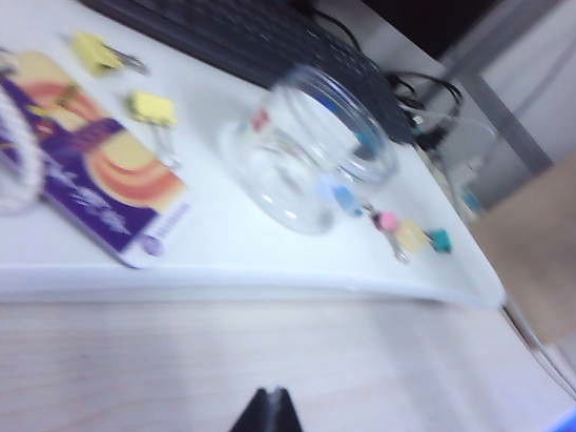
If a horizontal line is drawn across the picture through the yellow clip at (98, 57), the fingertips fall below it.
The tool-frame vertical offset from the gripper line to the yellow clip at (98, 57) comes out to 1 inch up.
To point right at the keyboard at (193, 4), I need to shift 4 inches to the left and 2 inches up.
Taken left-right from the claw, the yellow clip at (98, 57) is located 5 inches to the left.
